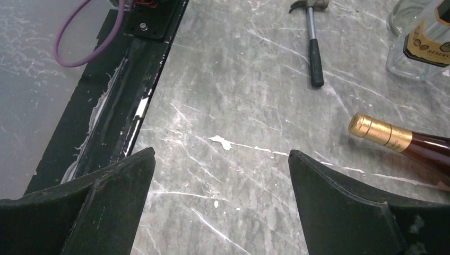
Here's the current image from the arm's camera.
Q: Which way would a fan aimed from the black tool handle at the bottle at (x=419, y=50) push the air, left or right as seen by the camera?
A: Right.
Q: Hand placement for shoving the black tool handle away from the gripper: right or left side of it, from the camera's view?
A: Left.
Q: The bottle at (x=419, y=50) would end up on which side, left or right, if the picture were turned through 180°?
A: Left.
